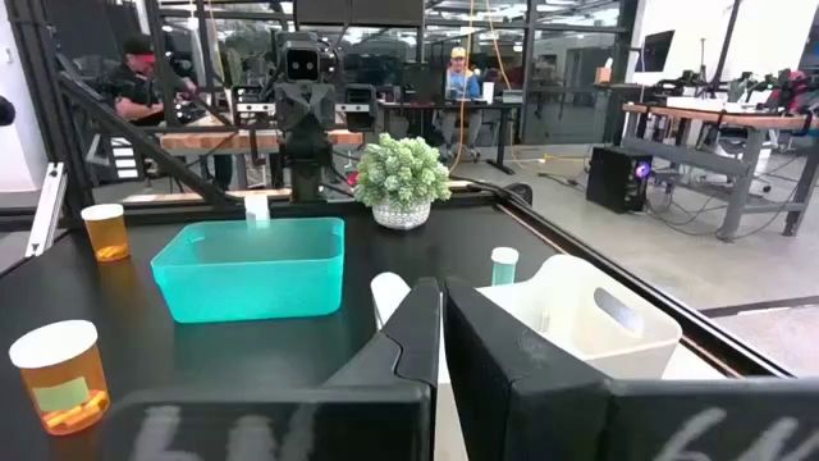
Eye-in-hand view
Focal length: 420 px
[request] Along the gripper's forward direction, how far do the fingertips have left to the white bin seen at (570, 302)?
[reply] Around 237 mm forward.
[request] In the tool frame, what's the up-or-down component of the offset to the white bin seen at (570, 302) from the tool axis?
[reply] Around 142 mm down, I think.
[request] Depth to the white cap seen at (504, 255), please.
[reply] The camera is 432 mm from the white cap seen at (504, 255).
